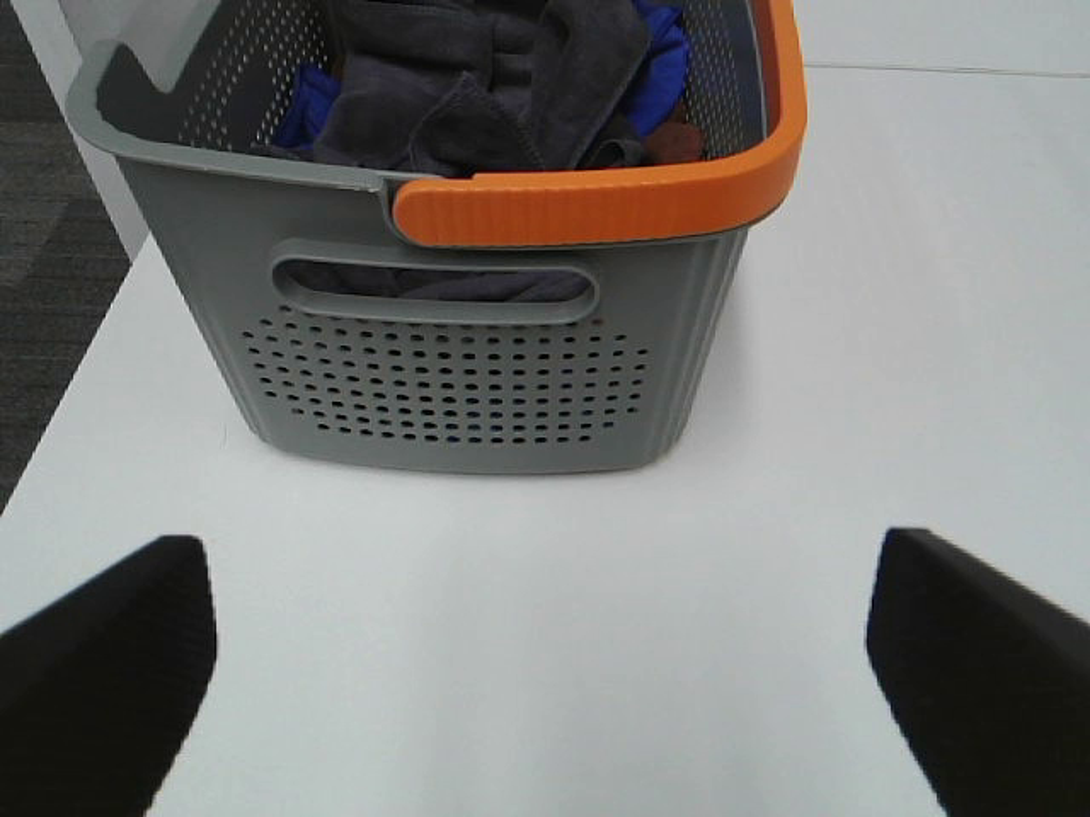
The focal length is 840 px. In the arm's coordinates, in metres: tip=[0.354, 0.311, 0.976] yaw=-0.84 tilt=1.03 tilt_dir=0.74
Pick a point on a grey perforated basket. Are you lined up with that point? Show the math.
Grey perforated basket: pixel (460, 366)
Spot straight below the gripper: below the picture
Error right in the picture ≈ -0.032 m
Error up in the picture ≈ 0.167 m
Picture right, in the arm's axes = (cos(yaw), sin(yaw)) = (cos(-0.84), sin(-0.84)) = (0.667, -0.745)
Picture up, in the arm's axes = (-sin(yaw), cos(yaw)) = (0.745, 0.667)
Move = error right * picture right + error up * picture up = -0.032 * (0.667, -0.745) + 0.167 * (0.745, 0.667) = (0.103, 0.135) m
Goal = tip + move = (0.354, 0.311) + (0.103, 0.135) = (0.457, 0.446) m
Distance to move = sqrt(0.103^2 + 0.135^2) = 0.170 m
Lined up (within 0.02 m)? 0.170 >= 0.02, so no
